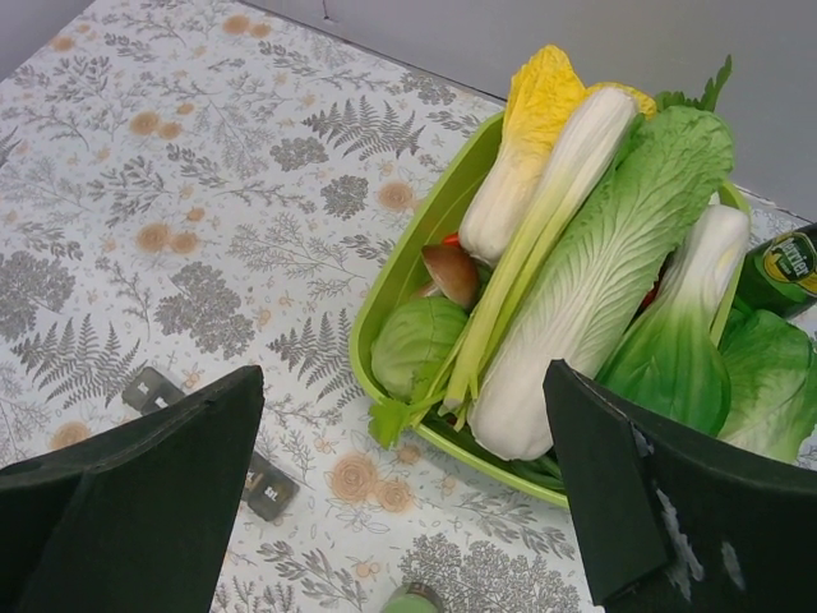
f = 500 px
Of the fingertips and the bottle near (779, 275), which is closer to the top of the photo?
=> The bottle near (779, 275).
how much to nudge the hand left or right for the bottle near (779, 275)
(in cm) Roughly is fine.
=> 30 cm to the right.
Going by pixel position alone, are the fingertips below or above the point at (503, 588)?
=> Above.
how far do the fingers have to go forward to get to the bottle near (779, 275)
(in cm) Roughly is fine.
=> About 20 cm.
